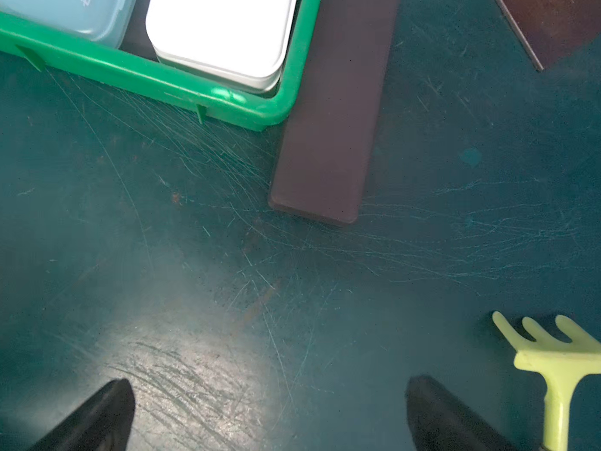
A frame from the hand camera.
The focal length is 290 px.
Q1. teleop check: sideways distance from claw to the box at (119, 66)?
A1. Left: 86 millimeters.

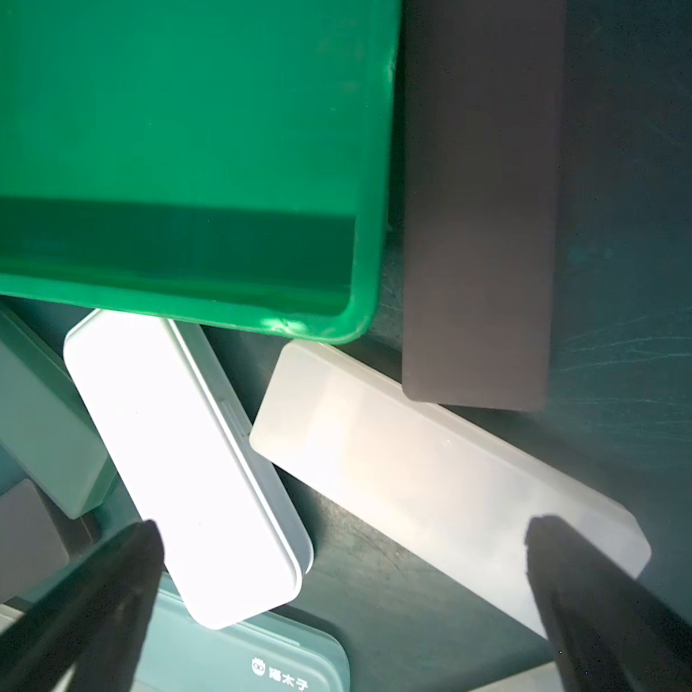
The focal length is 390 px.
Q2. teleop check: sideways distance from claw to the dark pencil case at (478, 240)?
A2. Right: 63 millimeters.

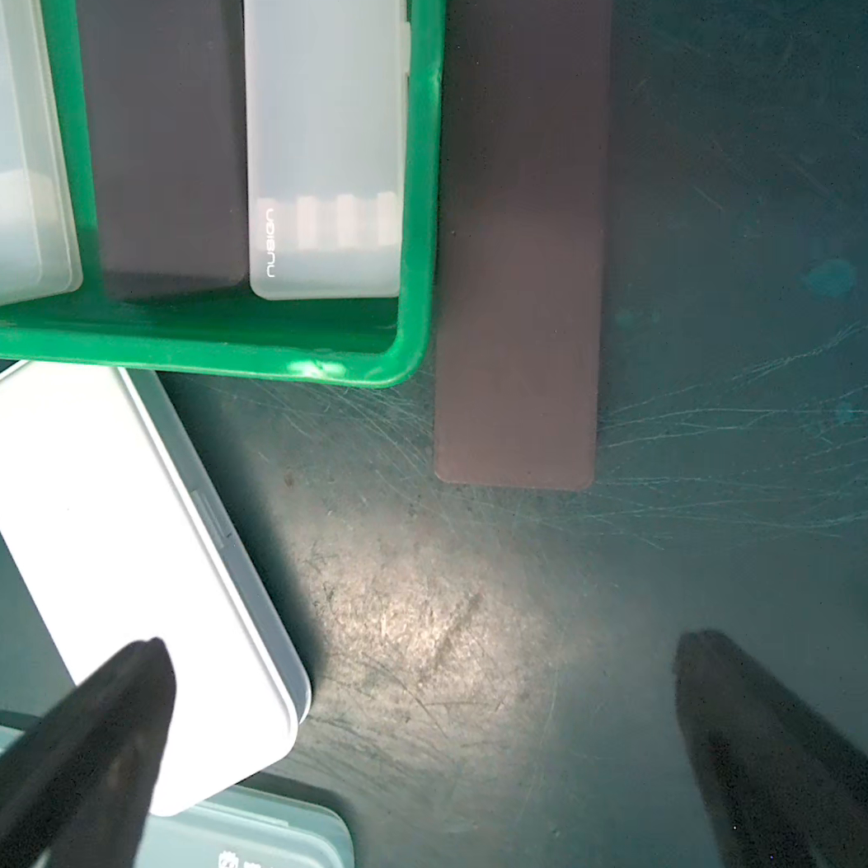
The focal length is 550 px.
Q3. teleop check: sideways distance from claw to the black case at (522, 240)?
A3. Right: 42 millimeters.

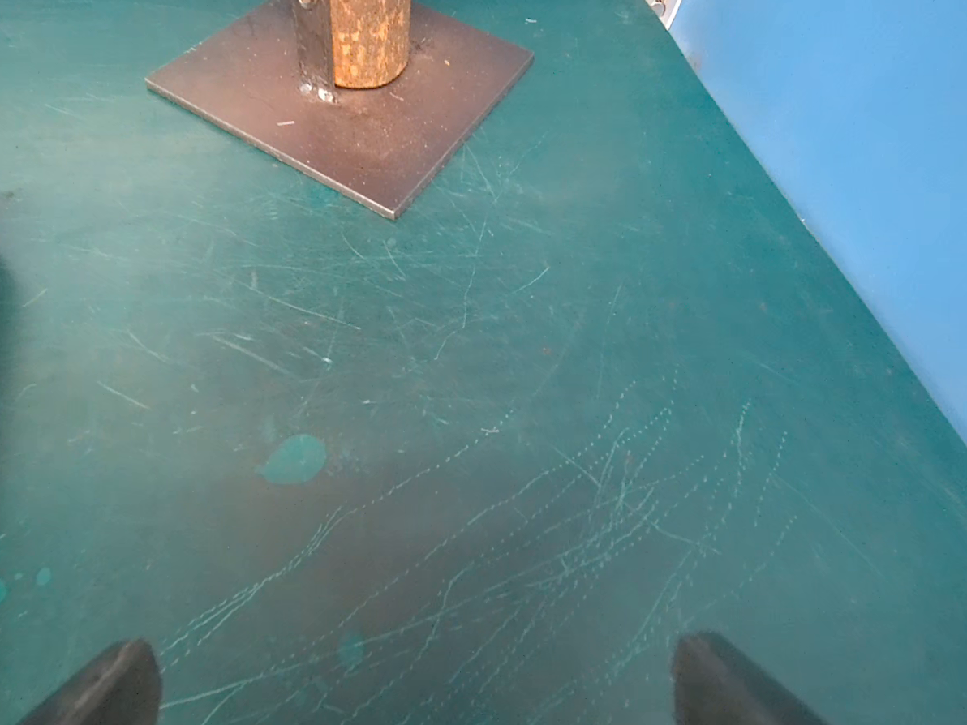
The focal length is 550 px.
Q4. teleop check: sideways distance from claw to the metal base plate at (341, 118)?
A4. Left: 32 millimeters.

